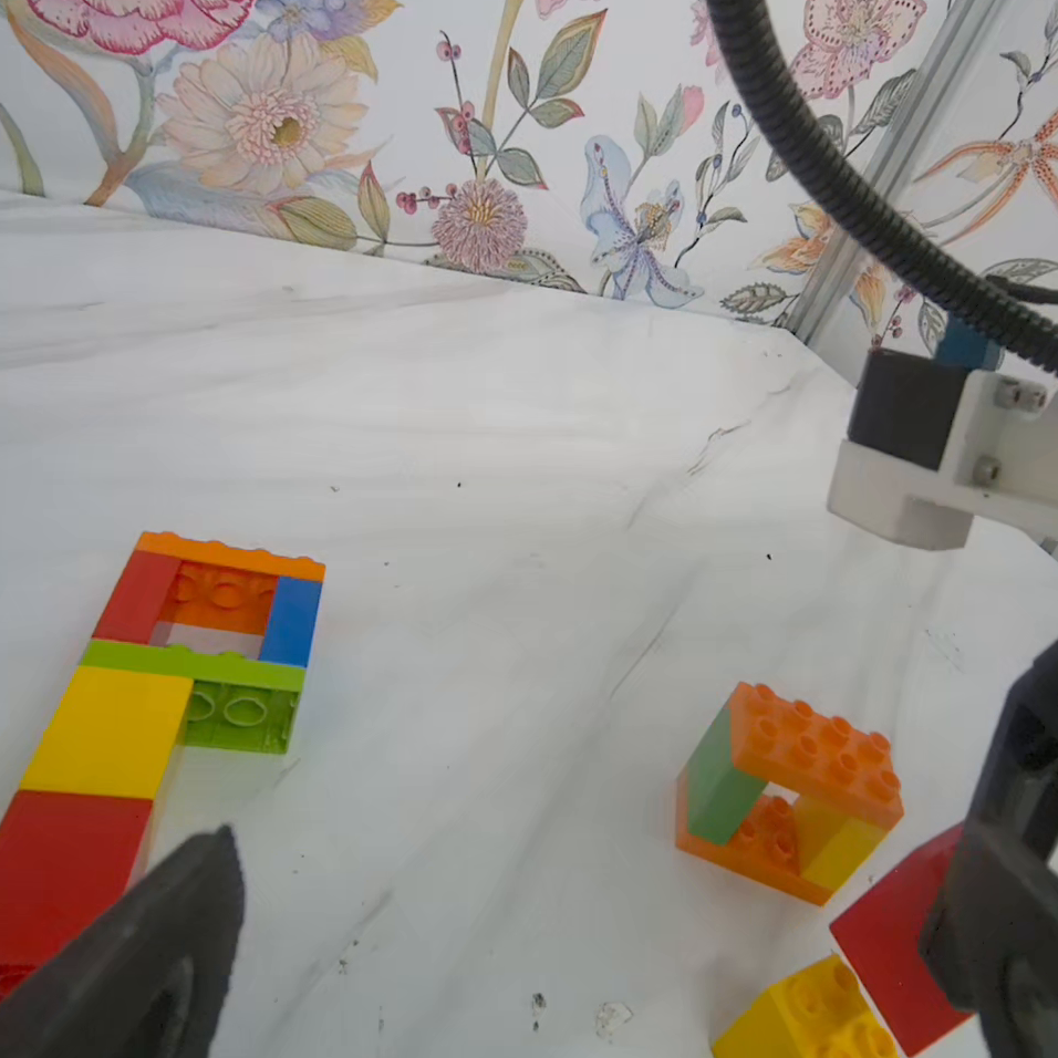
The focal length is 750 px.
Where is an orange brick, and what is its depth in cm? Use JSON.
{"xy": [798, 749], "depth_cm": 26.1}
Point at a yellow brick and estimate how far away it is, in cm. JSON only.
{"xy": [112, 735], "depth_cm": 20.5}
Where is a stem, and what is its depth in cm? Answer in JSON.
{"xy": [141, 131], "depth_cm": 51.7}
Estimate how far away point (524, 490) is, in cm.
43.3
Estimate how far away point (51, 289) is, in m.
0.409
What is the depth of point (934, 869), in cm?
18.0
